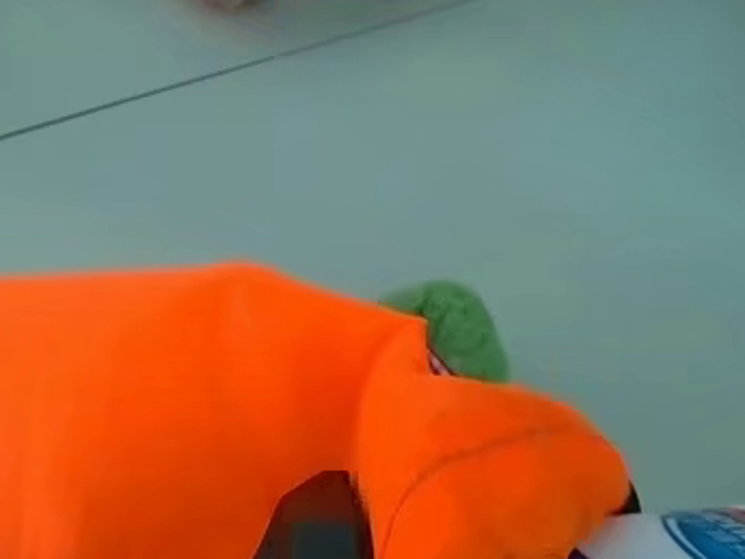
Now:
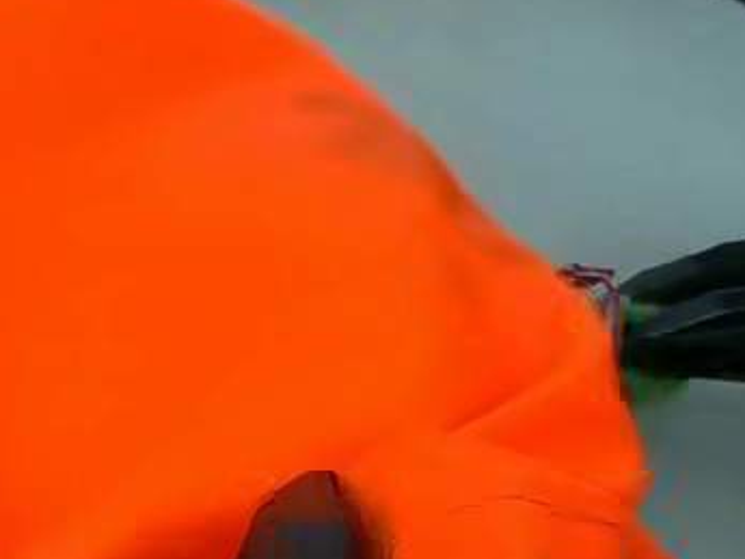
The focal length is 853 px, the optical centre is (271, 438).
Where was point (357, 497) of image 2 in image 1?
on the gripper
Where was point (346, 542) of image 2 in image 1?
on the gripper
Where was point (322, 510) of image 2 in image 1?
on the gripper
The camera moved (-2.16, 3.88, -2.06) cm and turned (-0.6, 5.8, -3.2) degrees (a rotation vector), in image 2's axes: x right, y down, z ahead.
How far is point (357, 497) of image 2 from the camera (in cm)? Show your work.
Same point in image 1: it moves with the camera, so can't triangulate
Estimated depth ≈ 8.3 cm
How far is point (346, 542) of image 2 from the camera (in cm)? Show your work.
Same point in image 1: it moves with the camera, so can't triangulate
Estimated depth ≈ 7.1 cm
